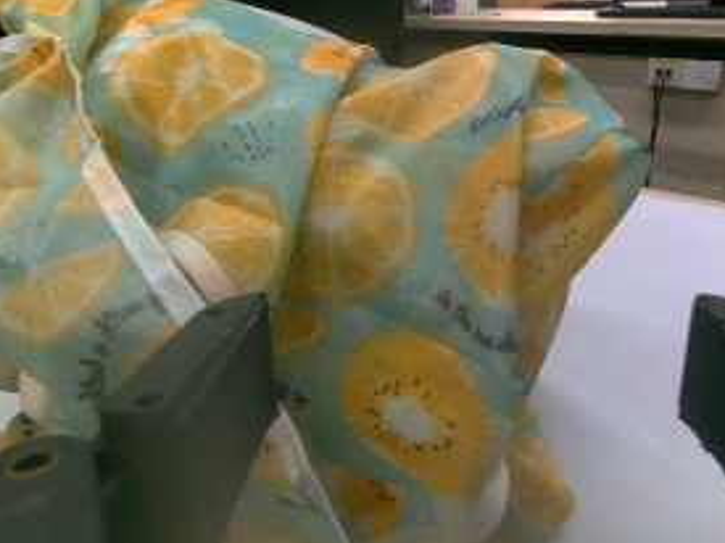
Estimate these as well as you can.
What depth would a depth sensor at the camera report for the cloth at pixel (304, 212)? about 160 millimetres
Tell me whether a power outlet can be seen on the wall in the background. Yes, it can.
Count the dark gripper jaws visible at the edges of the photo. There are two gripper jaws.
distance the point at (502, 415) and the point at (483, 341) about 20 millimetres
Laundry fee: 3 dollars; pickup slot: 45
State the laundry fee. 3 dollars
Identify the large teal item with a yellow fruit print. A piece of fabric.
